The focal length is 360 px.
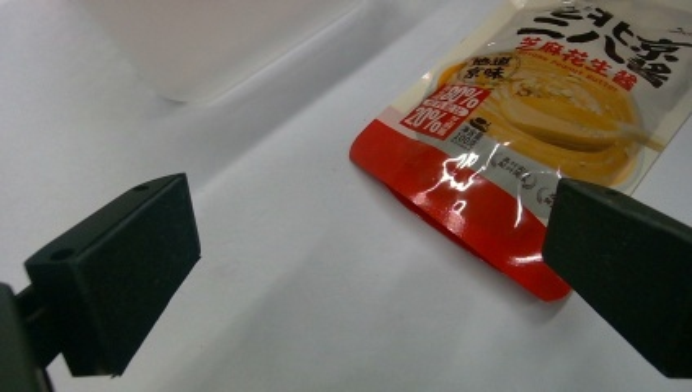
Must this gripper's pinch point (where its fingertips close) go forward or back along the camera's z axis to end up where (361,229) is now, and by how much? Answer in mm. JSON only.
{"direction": "forward", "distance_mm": 22}

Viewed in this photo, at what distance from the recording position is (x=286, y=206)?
141mm

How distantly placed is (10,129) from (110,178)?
7.6 cm

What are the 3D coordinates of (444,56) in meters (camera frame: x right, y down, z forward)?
(0.048, -0.068, 0.171)

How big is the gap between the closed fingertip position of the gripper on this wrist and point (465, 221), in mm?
31

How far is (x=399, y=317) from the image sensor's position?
0.382ft

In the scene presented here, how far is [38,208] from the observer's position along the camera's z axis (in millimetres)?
155

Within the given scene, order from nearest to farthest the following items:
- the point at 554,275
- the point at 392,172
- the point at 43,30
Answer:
the point at 554,275, the point at 392,172, the point at 43,30

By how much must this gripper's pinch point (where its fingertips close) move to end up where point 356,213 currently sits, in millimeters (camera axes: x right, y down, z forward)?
(-6, 5, 25)

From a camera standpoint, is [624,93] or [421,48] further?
[421,48]

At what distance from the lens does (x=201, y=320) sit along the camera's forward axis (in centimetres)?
12.3

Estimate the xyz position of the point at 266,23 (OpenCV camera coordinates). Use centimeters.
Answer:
(-3.7, -8.0, 16.5)

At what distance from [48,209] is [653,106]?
0.816ft

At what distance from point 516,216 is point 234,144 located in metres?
0.119

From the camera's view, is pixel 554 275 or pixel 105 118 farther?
pixel 105 118

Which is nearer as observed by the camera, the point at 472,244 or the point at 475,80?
the point at 472,244

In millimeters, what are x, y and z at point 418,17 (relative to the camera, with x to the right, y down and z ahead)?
(39, -95, 188)

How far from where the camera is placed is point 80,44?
210mm

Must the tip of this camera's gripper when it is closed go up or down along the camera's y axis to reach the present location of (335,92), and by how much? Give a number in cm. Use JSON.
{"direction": "up", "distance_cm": 5.1}

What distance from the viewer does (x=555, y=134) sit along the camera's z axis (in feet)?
0.405

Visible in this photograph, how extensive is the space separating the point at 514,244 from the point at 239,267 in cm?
9.6

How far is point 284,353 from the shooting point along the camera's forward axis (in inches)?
4.52

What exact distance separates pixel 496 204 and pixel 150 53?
0.148 metres

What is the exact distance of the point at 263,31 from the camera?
6.57 inches

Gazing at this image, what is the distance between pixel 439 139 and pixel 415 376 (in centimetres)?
8.1

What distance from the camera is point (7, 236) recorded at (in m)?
0.150

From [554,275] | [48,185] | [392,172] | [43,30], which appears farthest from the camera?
[43,30]
